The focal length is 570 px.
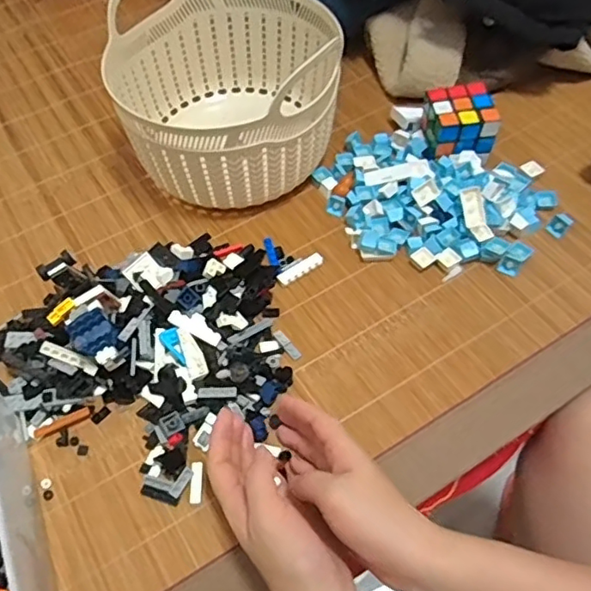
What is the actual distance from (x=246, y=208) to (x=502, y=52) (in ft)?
1.104

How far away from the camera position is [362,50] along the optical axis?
2.471ft

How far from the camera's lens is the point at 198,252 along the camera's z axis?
569 millimetres

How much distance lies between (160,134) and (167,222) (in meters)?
0.114

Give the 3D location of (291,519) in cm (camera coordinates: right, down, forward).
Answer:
(-0.2, 13.9, 34.9)

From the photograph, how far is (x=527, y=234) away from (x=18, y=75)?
2.134ft

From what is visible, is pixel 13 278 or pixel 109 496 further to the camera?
pixel 13 278

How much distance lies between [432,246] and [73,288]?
1.090 feet

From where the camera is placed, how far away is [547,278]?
55.2 cm

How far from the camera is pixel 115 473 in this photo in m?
0.451

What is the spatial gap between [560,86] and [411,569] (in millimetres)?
601

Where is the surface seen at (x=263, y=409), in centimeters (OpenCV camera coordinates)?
(-2.7, 9.5, 47.6)

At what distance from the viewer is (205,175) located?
0.546 metres

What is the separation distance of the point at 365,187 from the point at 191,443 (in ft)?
1.043

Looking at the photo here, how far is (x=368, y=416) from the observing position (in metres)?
0.476

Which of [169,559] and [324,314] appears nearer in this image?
[169,559]

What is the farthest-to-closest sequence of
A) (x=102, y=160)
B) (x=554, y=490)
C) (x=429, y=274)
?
(x=102, y=160) > (x=429, y=274) > (x=554, y=490)

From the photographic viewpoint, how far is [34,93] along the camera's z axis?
0.728m

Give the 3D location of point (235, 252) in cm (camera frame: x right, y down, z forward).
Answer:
(-6.0, -4.2, 57.1)

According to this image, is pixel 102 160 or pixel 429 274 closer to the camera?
pixel 429 274

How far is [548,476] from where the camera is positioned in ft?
1.645

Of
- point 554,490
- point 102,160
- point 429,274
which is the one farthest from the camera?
point 102,160

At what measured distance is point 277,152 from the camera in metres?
0.536
